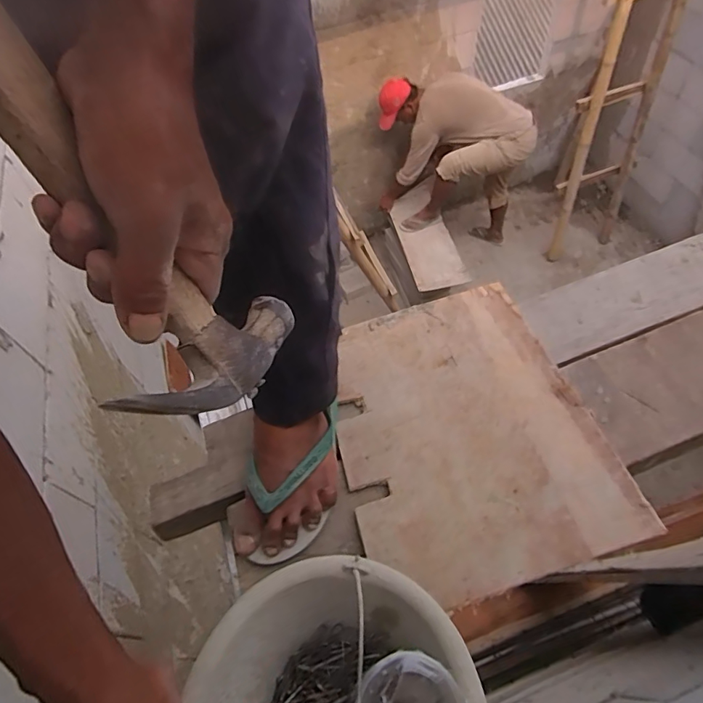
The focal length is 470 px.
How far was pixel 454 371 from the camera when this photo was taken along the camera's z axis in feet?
2.077

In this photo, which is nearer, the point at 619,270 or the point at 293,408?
the point at 293,408

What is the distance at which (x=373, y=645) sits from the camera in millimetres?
513

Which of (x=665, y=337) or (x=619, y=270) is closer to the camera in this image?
(x=665, y=337)

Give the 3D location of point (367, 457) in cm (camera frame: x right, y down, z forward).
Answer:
(2.0, 12.9, 58.0)

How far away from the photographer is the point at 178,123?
0.717ft

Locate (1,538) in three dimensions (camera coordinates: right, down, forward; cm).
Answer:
(-20.7, 11.1, 28.1)

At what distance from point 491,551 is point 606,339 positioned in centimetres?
33.7

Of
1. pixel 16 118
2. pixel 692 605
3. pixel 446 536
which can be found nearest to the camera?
pixel 16 118

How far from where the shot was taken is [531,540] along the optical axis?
1.631ft

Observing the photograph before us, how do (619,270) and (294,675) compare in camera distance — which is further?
(619,270)

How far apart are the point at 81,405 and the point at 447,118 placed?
2166mm

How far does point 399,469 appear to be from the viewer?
0.566 metres

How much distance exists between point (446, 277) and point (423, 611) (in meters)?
2.403

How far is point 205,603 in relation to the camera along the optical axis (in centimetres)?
162.5

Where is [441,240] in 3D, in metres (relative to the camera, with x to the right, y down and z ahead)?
(0.520, -0.647, 2.752)

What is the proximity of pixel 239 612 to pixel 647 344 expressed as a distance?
0.582 meters

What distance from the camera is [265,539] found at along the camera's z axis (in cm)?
53.1

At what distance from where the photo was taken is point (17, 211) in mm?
1274

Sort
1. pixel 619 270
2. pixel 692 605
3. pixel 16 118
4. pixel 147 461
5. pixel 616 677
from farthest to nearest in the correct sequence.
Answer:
1. pixel 147 461
2. pixel 692 605
3. pixel 616 677
4. pixel 619 270
5. pixel 16 118

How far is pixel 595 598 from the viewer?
1.959 metres

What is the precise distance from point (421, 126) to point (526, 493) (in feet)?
7.802

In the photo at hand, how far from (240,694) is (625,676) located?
3.201ft
